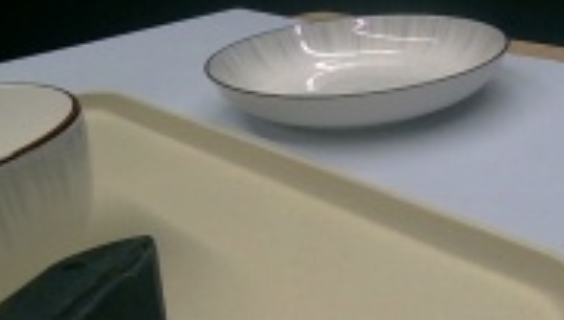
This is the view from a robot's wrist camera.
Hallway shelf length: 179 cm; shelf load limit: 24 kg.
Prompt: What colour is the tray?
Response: The tray is cream or pale yellow.

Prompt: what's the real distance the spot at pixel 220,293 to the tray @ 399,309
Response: Just about 0.065 m.

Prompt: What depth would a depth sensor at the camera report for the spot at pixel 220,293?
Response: Maybe 0.245 m.

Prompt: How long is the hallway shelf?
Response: The hallway shelf is 179 cm long.

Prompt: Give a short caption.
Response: Dark-rimmed white dishes and a tray

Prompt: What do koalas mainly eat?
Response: Koalas mainly eat eucalyptus leaves.

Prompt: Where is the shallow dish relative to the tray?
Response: The shallow dish is next to the tray, on a pale flat surface.

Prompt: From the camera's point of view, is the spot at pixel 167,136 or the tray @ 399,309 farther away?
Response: The spot at pixel 167,136.

